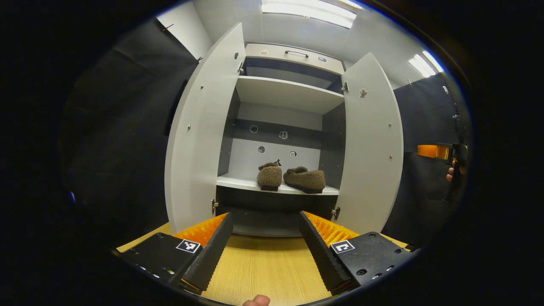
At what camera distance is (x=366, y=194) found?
0.330 meters

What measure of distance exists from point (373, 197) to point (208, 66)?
0.563 metres

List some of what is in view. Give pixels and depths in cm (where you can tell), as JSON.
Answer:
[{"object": "floor", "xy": [264, 267]}, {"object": "white shoe cabinet", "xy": [289, 91], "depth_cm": 55.0}]

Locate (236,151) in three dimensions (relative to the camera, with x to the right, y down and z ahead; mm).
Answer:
(-188, -16, 730)

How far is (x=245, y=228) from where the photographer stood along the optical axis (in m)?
0.495

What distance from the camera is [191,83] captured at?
0.177 meters

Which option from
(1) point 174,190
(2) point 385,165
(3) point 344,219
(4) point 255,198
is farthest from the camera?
(4) point 255,198

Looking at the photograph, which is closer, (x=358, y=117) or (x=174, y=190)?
(x=174, y=190)

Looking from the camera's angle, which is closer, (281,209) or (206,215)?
(206,215)

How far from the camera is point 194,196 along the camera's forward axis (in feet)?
0.847

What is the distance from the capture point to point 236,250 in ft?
1.590

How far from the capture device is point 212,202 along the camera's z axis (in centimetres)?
39.7

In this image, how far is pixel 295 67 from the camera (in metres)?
0.519

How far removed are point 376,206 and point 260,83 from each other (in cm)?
65.9

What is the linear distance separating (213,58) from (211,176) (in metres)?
0.364

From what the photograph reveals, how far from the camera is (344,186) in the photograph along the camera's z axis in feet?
1.528

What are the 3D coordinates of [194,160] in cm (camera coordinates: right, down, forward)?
(-16.2, 1.3, 25.4)

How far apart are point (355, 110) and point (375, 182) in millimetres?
307
